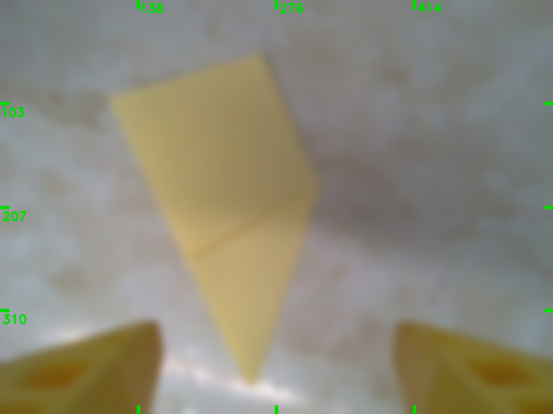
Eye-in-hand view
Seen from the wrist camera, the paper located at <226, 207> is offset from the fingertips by 0.032 meters to the left.
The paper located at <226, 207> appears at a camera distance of 0.219 meters.
